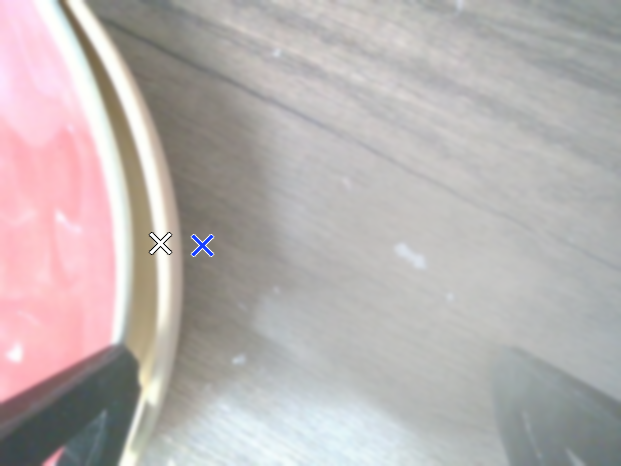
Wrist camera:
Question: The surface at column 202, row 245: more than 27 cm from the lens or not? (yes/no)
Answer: no

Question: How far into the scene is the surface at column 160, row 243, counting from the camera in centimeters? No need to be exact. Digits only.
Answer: 9

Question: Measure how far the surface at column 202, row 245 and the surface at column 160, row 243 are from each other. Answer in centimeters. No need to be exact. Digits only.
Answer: 3

